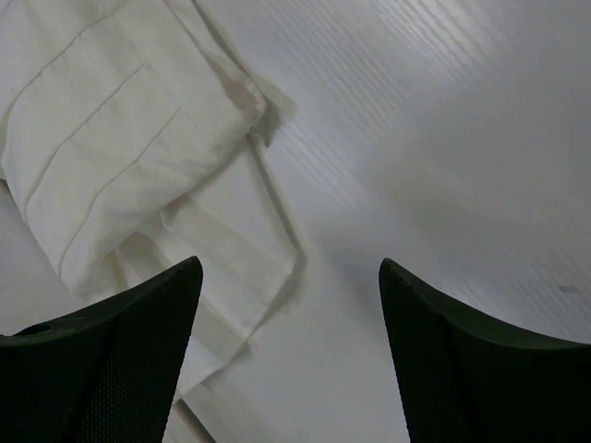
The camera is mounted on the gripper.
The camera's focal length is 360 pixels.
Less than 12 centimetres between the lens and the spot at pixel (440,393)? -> Yes
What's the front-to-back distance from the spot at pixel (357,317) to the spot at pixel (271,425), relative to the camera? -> Measured from the camera, the spot at pixel (271,425) sits behind the spot at pixel (357,317) by 8.0 centimetres.
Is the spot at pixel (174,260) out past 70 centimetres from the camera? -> No
